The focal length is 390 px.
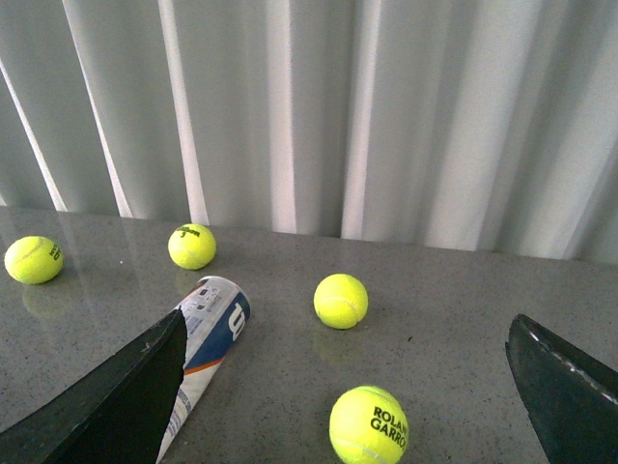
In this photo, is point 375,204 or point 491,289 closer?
point 491,289

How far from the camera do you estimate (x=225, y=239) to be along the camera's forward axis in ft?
2.202

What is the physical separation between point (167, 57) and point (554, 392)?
24.26 inches

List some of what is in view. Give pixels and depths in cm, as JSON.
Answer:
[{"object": "lettered ball", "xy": [369, 425], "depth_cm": 30.2}]

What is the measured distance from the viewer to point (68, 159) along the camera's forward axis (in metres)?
0.687

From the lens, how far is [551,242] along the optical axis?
0.645 meters

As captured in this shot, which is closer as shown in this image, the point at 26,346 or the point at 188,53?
the point at 26,346

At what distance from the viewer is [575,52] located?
51.5 centimetres

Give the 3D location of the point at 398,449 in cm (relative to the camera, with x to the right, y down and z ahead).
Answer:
(7.1, 16.9, 30.3)

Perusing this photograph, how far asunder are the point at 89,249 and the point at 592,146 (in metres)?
0.792

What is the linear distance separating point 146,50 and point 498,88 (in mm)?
520

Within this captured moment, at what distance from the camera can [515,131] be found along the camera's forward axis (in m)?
0.574

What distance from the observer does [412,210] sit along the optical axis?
669 millimetres

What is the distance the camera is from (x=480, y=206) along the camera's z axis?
62.4 cm

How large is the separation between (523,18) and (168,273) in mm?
595

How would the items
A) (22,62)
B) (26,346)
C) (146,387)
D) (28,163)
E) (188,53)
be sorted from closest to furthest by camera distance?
(146,387) < (26,346) < (188,53) < (22,62) < (28,163)

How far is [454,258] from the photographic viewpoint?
63.9 cm

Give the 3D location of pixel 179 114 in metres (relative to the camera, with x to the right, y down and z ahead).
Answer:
(-0.202, -0.190, 0.595)
